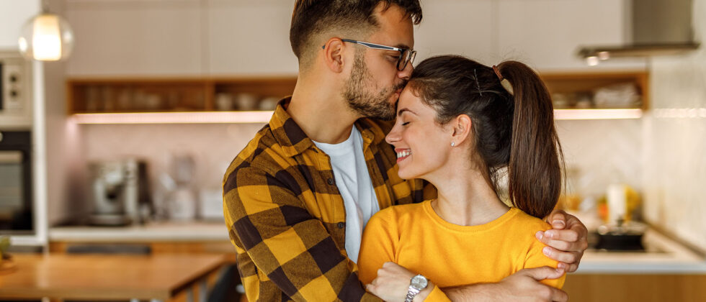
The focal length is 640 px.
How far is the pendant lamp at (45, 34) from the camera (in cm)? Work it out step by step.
Opposite edges: (18, 39), (73, 38)
True size ~ 24.5 cm
Apparent size = sqrt((73 - 18)**2 + (39 - 38)**2) = 55 px
Depth = focal length * true size / apparent size = 640 * 24.5 / 55 = 285.1 cm
